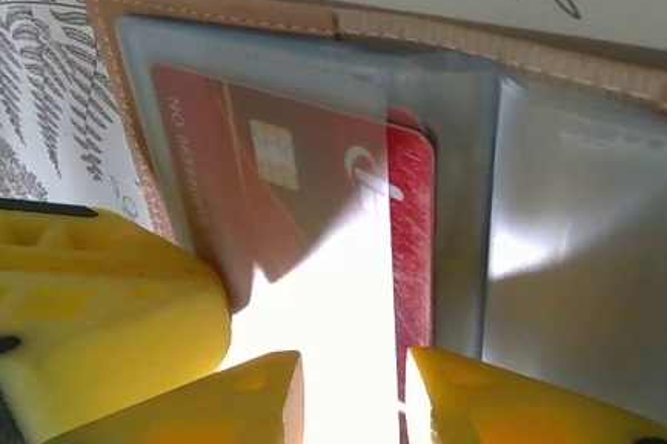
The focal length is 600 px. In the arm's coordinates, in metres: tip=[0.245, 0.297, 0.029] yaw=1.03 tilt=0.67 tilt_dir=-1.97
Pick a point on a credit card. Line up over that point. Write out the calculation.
Credit card: at (260, 180)
Spot straight below the gripper: (384, 346)
Offset right in the image ≈ -0.024 m
Offset up in the image ≈ 0.024 m
Image right, in the arm's axes = (cos(yaw), sin(yaw)) = (cos(1.03), sin(1.03)) = (0.515, 0.857)
Image up, in the arm's axes = (-sin(yaw), cos(yaw)) = (-0.857, 0.515)
Move = offset right × image right + offset up × image up = -0.024 × (0.515, 0.857) + 0.024 × (-0.857, 0.515) = (-0.033, -0.008) m
New position = tip + move = (0.245, 0.297) + (-0.033, -0.008) = (0.212, 0.289) m
Distance to move = √((-0.033)² + (-0.008)²) = 0.034 m
Lined up before moving (within 0.02 m)? 0.034 ≥ 0.02, so no
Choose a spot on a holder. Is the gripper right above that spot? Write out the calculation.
Holder: at (575, 65)
Spot straight below the gripper: (384, 346)
Offset right in the image ≈ 0.020 m
Offset up in the image ≈ 0.052 m
Image right, in the arm's axes = (cos(yaw), sin(yaw)) = (cos(1.03), sin(1.03)) = (0.515, 0.857)
Image up, in the arm's axes = (-sin(yaw), cos(yaw)) = (-0.857, 0.515)
Move = offset right × image right + offset up × image up = 0.020 × (0.515, 0.857) + 0.052 × (-0.857, 0.515) = (-0.034, 0.044) m
New position = tip + move = (0.245, 0.297) + (-0.034, 0.044) = (0.211, 0.341) m
Distance to move = √((-0.034)² + 0.044²) = 0.056 m
Lined up (within 0.02 m)? 0.056 ≥ 0.02, so no
